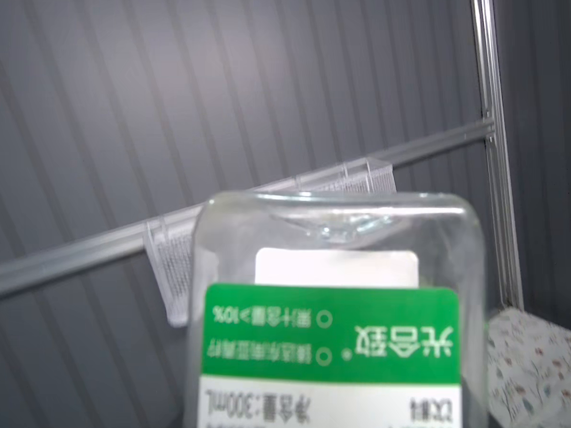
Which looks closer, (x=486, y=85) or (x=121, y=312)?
(x=121, y=312)

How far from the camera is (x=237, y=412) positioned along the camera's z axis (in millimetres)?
64

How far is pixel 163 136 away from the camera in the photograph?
530mm

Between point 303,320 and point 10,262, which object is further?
point 10,262

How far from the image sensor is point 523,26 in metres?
0.61

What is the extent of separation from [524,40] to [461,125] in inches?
7.80

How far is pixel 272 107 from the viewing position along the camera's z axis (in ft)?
1.88

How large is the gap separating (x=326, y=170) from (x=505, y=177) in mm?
489

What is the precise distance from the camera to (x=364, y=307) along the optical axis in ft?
0.20

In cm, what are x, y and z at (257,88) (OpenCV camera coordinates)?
(-4.5, -20.1, 56.0)

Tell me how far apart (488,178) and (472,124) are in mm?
147

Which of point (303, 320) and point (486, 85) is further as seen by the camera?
point (486, 85)

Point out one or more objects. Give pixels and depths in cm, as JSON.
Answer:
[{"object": "bottle", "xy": [332, 344], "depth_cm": 6.1}, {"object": "white basket", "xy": [173, 270], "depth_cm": 44.0}]

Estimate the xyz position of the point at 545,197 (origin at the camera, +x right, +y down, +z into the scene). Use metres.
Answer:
(0.596, -0.034, 0.661)

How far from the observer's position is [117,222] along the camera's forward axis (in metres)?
0.53

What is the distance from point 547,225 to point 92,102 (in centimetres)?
91.7

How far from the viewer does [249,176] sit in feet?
1.90

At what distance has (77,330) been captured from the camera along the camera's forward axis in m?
0.53
